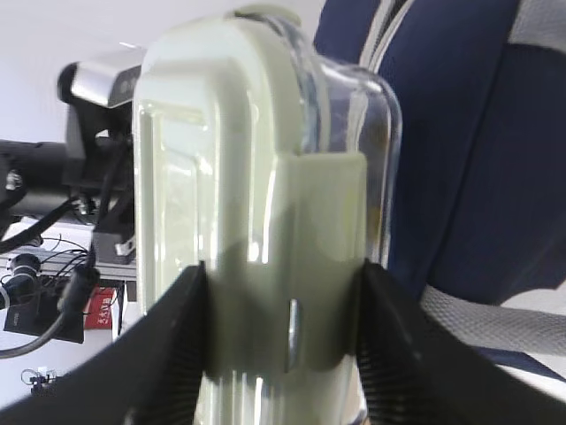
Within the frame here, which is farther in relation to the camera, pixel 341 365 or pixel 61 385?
pixel 341 365

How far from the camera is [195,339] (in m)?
0.094

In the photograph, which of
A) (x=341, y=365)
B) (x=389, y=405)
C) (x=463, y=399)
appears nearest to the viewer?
(x=463, y=399)

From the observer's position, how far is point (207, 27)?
0.110 meters

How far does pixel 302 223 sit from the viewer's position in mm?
93

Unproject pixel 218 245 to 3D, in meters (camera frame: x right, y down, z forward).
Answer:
(-0.016, 0.012, 0.102)

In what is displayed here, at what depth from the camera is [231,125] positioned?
9.6 centimetres

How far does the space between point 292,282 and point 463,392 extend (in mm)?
41

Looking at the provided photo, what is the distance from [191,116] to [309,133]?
0.034 metres

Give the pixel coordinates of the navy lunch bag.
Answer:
[460, 142]

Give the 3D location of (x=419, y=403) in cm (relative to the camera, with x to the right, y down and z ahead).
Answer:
(2.0, 3.1, 6.6)

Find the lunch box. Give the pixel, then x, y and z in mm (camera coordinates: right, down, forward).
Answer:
(266, 204), at (-4, 2, 94)

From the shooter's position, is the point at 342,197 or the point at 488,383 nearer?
the point at 488,383

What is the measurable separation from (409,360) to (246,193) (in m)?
0.048

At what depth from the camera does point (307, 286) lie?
0.095 meters

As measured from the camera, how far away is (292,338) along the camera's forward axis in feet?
0.315

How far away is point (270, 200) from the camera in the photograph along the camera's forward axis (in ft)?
0.305

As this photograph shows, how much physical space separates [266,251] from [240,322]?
19 mm

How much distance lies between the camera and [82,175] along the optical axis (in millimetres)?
291

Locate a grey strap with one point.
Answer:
(495,323)
